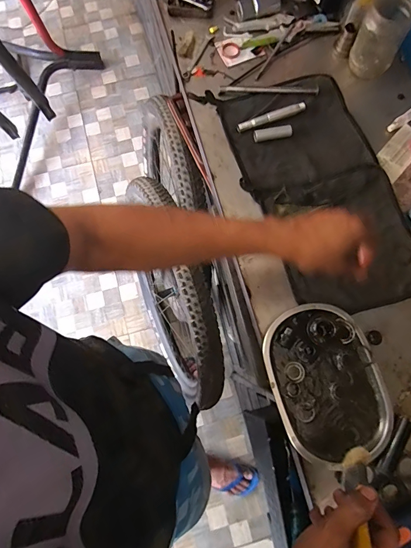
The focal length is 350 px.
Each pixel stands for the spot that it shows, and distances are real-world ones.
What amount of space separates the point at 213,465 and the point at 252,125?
109.1 cm

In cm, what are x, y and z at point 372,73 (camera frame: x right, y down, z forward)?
(30.5, -36.5, 62.7)

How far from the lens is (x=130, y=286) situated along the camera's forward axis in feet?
4.658

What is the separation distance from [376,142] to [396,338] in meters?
0.337

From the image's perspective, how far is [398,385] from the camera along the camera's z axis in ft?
1.714

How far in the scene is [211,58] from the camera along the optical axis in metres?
0.657

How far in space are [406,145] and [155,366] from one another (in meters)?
0.572

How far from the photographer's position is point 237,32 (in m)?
0.659

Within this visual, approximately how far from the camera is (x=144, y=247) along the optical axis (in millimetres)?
384

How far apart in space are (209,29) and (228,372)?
1.062m

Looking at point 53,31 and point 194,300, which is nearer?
point 194,300

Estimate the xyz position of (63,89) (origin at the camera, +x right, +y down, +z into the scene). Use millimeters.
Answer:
(-676, -878, 1656)

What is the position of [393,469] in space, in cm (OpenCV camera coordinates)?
(25.9, 26.9, 48.9)

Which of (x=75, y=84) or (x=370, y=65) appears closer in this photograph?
(x=370, y=65)

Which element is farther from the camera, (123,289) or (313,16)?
(123,289)

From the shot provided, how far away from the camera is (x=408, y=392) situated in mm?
518

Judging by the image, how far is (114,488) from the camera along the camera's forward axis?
11.30 inches

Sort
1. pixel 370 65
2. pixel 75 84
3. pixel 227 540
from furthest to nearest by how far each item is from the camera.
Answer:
1. pixel 75 84
2. pixel 227 540
3. pixel 370 65

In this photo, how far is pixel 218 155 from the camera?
0.611 m

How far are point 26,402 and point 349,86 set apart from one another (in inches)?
27.89

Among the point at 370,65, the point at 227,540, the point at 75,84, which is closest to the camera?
the point at 370,65

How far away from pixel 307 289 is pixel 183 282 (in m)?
0.286

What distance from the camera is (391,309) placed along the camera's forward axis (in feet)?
1.799
